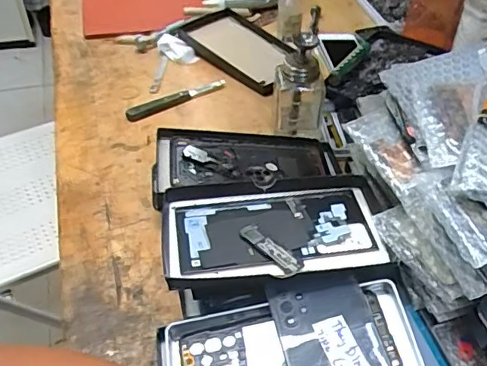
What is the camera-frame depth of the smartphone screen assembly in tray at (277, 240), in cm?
44.1
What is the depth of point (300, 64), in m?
0.539
